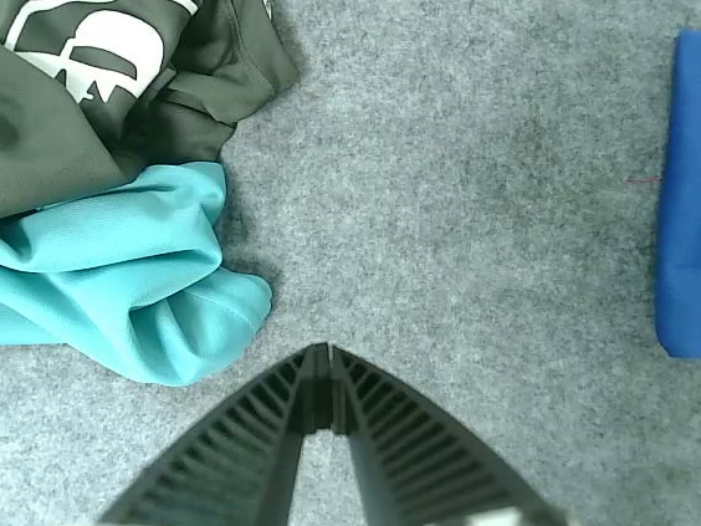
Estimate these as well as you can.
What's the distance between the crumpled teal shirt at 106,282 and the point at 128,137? About 69mm
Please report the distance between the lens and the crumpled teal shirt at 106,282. About 240mm
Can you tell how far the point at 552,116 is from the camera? About 268mm
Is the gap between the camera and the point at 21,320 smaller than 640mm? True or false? True
